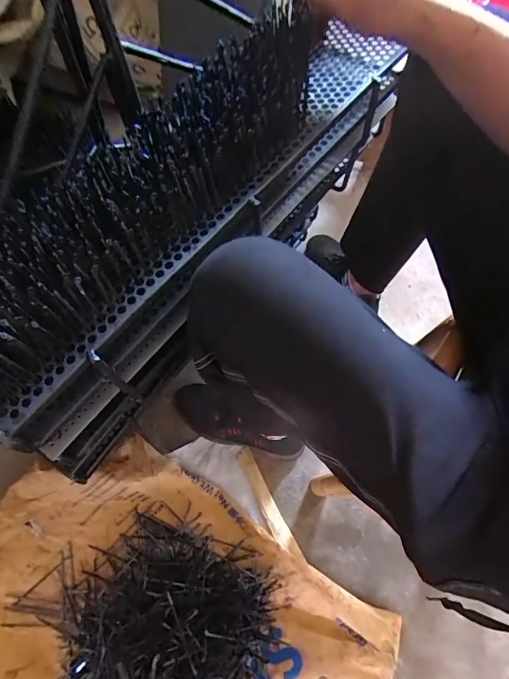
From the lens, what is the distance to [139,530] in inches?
24.52

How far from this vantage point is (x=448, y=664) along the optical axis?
591mm

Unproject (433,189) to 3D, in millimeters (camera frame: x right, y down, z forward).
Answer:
(252, -206, 582)

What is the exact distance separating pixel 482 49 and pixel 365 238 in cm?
34.0

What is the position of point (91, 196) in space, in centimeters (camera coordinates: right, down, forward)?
(-13.5, -11.5, 32.3)

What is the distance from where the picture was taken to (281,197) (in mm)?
435

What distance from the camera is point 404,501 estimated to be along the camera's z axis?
0.918 feet

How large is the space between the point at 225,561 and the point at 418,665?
36.4 centimetres

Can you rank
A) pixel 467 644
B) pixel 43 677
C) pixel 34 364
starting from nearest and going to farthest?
pixel 34 364
pixel 43 677
pixel 467 644

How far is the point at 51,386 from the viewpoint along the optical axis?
29.5 centimetres

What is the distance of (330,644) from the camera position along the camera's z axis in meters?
0.556

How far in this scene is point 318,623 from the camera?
1.888 feet

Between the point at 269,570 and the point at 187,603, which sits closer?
the point at 187,603

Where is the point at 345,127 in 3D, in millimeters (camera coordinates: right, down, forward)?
(106, -246, 490)

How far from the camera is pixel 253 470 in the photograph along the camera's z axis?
2.247 ft

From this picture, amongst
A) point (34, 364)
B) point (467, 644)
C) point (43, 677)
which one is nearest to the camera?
point (34, 364)

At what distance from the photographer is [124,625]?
20.32 inches

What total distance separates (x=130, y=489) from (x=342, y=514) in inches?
15.12

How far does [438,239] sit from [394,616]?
23.79 inches

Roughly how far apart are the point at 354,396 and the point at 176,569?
487mm

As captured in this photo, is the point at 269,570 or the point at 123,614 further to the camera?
the point at 269,570

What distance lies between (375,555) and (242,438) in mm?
315
